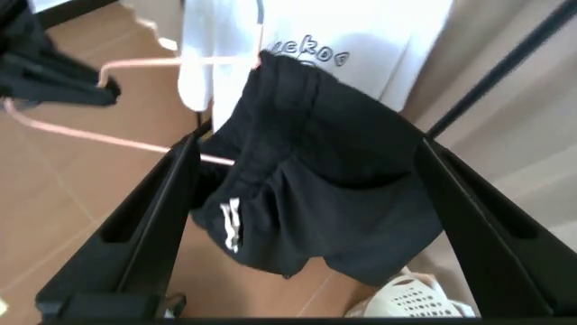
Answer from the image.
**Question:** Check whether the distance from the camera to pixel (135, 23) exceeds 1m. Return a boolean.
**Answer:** true

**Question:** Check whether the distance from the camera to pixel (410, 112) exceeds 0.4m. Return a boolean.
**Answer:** true

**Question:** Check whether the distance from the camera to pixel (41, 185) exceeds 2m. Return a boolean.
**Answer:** false

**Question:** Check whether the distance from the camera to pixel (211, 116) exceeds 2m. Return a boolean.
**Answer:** false

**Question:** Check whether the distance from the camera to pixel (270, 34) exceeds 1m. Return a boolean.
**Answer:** false

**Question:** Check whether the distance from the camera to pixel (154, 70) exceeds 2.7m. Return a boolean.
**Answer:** false

